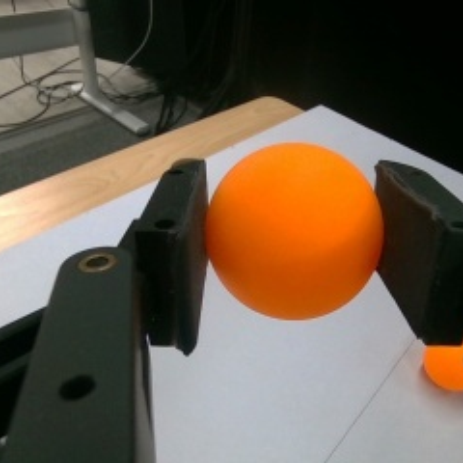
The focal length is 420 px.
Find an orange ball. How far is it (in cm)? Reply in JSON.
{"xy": [294, 226], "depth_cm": 9.7}
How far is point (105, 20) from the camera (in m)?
1.918
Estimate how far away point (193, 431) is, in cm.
26.6
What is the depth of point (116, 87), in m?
2.182
